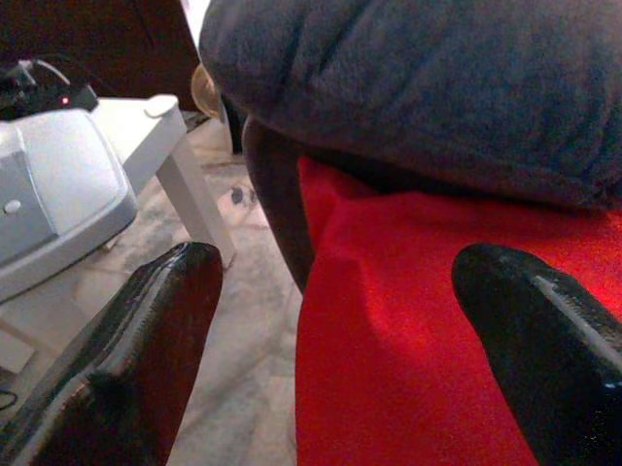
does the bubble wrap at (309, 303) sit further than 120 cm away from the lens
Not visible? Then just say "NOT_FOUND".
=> NOT_FOUND
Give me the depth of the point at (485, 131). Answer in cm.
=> around 16.9 cm
